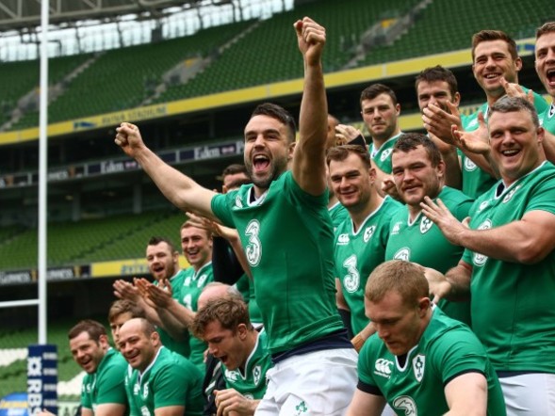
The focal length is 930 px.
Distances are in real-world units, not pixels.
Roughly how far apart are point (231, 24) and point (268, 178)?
28.3 m

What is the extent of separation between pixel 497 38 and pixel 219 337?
2.29m

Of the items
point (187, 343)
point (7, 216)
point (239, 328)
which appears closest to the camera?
point (239, 328)

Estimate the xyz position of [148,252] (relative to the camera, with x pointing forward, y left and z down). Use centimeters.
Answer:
(816, 113, 39)

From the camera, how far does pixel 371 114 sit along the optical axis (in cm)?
622

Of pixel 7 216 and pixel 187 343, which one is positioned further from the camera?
pixel 7 216

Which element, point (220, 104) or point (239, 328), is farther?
point (220, 104)

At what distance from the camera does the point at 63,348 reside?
84.2 ft

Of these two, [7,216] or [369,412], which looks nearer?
[369,412]

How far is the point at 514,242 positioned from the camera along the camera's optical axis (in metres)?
3.72

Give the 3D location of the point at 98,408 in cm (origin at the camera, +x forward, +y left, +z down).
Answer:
(778, 150, 168)

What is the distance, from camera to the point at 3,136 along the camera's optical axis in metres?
30.6

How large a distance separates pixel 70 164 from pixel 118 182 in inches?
65.9

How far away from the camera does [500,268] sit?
3943 millimetres

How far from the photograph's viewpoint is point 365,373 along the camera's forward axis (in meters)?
3.90

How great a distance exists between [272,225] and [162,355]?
302 centimetres

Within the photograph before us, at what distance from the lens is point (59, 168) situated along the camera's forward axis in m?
30.2

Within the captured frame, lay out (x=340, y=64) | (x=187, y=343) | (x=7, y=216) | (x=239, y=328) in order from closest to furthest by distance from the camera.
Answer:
(x=239, y=328) → (x=187, y=343) → (x=340, y=64) → (x=7, y=216)

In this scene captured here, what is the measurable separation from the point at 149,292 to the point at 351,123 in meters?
18.4

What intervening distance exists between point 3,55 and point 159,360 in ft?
103

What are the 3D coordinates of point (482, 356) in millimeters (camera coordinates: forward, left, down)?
(3460, -763, 551)

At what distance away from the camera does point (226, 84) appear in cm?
2721

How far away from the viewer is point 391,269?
141 inches
